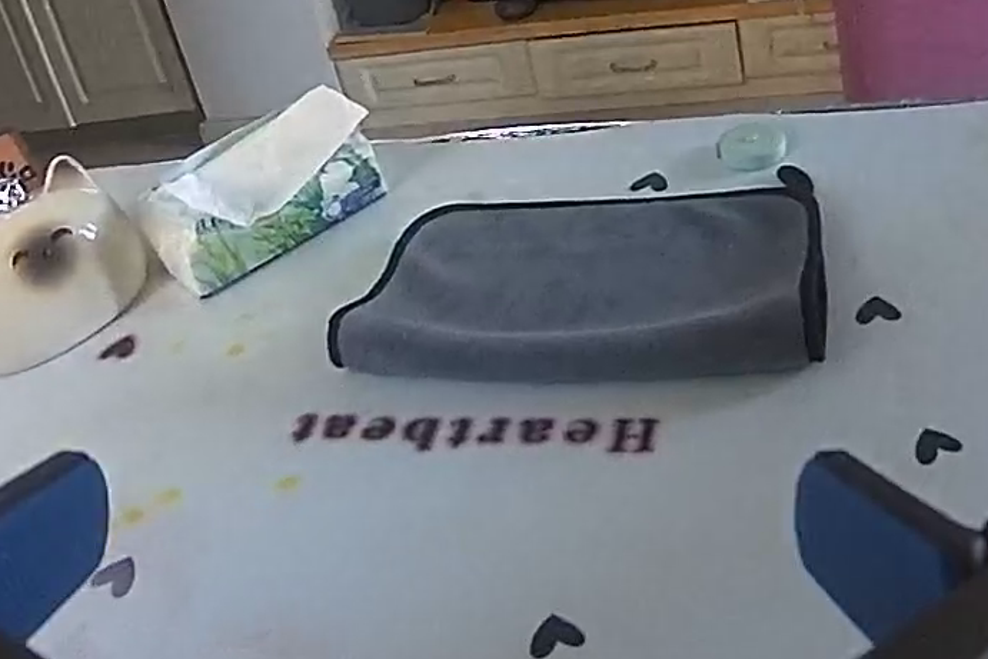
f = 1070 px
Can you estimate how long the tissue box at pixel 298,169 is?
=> Roughly 18.0cm
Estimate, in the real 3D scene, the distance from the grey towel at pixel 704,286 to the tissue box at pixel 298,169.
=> Roughly 31.9cm
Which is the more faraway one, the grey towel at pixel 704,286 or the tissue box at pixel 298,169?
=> The tissue box
